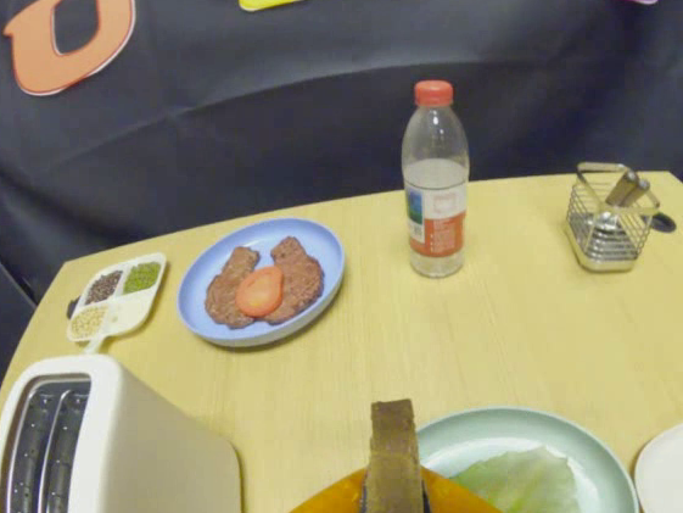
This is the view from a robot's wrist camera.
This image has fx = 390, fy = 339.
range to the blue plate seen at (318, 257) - 48.6 centimeters
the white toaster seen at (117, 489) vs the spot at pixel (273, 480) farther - the spot at pixel (273, 480)
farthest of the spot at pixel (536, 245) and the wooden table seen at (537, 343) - the spot at pixel (536, 245)
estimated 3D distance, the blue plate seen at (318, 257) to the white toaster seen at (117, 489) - 38.2 centimeters
